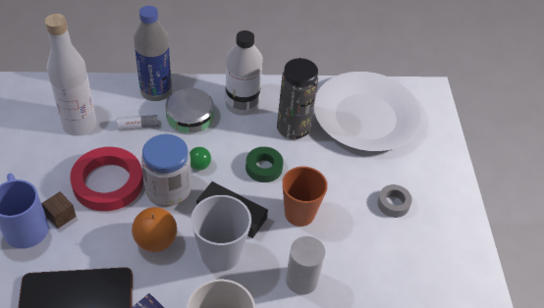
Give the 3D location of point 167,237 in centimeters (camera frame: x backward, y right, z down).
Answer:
(-102.1, -15.6, 12.5)

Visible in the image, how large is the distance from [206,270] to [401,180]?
1.215 ft

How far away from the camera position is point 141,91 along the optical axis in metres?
1.25

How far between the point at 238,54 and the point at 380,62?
1372 mm

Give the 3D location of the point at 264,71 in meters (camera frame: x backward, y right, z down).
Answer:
(-2.379, -0.025, -0.285)

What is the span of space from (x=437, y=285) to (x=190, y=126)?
487 mm

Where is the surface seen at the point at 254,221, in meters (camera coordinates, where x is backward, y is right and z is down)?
(-1.072, -0.027, 0.105)

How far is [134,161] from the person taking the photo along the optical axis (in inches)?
44.67

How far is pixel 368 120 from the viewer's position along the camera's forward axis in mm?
1255

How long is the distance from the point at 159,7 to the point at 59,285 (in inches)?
67.99

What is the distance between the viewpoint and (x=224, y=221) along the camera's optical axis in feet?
3.44

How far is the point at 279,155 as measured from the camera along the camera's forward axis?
116.9cm

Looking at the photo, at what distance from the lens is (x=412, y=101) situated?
50.01 inches

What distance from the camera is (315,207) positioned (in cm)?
105.9

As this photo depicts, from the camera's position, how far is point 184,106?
1.21 m

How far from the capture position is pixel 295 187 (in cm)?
110.4
